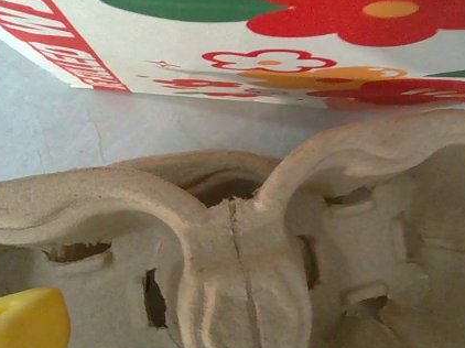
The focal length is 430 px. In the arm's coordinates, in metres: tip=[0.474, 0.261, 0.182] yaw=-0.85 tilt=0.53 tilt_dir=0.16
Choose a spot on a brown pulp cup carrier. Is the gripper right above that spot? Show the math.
Brown pulp cup carrier: pixel (249, 258)
Going straight down, the gripper lands at: (236, 270)
Offset right in the image ≈ 0.005 m
Offset up in the image ≈ 0.002 m
Image right, in the arm's axes = (cos(yaw), sin(yaw)) = (cos(-0.85), sin(-0.85)) = (0.660, -0.751)
Image up, in the arm's axes = (-sin(yaw), cos(yaw)) = (0.751, 0.660)
Move = offset right * image right + offset up * image up = 0.005 * (0.660, -0.751) + 0.002 * (0.751, 0.660) = (0.005, -0.002) m
Target = tip + move = (0.474, 0.261) + (0.005, -0.002) = (0.479, 0.259) m
Length of the move = sqrt(0.005^2 + (-0.002)^2) = 0.005 m
Lined up (within 0.02 m)? 0.005 < 0.02, so yes
